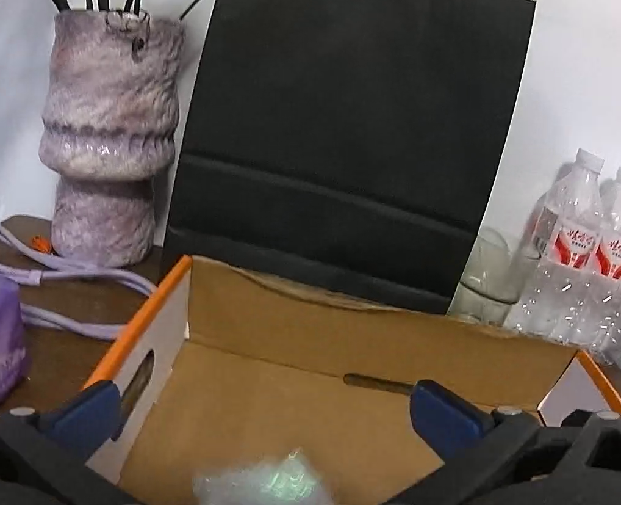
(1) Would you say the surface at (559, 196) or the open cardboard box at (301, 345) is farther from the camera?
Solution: The surface at (559, 196), it's more distant.
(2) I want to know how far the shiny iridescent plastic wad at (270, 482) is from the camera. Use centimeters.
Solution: 23.8 centimeters, roughly.
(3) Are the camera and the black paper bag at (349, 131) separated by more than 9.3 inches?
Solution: Yep
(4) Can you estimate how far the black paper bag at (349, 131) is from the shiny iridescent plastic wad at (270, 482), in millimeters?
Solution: About 261 millimeters apart.
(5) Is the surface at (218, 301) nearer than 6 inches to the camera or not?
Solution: Nope
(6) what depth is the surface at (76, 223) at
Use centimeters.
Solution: The depth is 39.0 centimeters.
